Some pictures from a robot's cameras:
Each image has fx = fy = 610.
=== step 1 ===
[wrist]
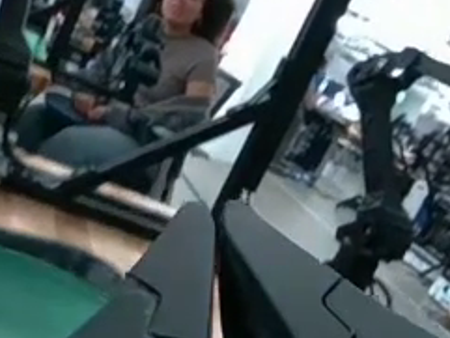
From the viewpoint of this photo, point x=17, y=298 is 47.6 cm away.
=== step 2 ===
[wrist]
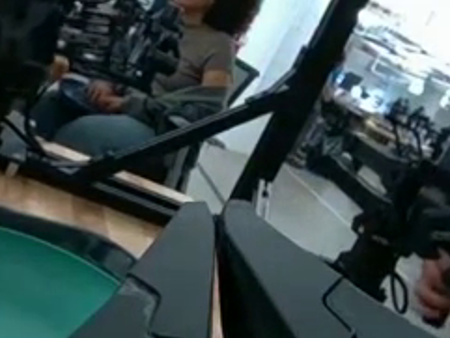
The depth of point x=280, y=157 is 82.9 cm.
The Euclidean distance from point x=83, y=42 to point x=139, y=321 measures 59.3 cm.
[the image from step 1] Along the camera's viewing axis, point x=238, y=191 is 84.0 cm out.
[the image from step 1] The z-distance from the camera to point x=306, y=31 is 79.3 cm.
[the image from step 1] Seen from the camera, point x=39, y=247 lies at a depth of 60.1 cm.
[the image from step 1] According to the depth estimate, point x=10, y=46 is 69.1 cm from the camera.
